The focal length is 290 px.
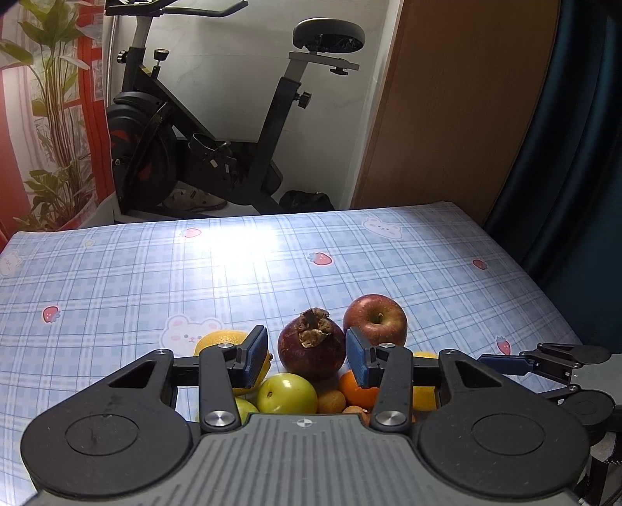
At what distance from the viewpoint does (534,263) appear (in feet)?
1.568

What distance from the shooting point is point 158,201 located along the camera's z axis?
1044 millimetres

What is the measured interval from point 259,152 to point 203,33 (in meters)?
0.613

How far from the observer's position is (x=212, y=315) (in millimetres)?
283

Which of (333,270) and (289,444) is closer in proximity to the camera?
(289,444)

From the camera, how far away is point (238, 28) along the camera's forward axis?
82.1 cm

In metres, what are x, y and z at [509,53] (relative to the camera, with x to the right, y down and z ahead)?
(0.374, -0.384, 0.325)

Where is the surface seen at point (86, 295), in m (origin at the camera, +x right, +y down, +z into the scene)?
(-0.255, 0.037, 0.267)

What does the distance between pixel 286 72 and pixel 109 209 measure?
800 mm

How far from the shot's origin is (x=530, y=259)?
48.9 centimetres

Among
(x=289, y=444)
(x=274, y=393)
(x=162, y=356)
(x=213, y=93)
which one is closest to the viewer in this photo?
(x=289, y=444)

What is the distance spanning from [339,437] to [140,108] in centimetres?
109.8

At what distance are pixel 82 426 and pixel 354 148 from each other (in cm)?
119.2

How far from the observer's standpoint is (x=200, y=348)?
0.671ft

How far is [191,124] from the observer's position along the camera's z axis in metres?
0.832

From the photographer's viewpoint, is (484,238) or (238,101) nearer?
(484,238)

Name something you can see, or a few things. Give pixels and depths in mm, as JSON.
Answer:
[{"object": "tabletop", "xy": [156, 273], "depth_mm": 312}, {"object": "mangosteen", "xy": [312, 346], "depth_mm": 216}]

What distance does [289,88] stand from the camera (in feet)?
2.397
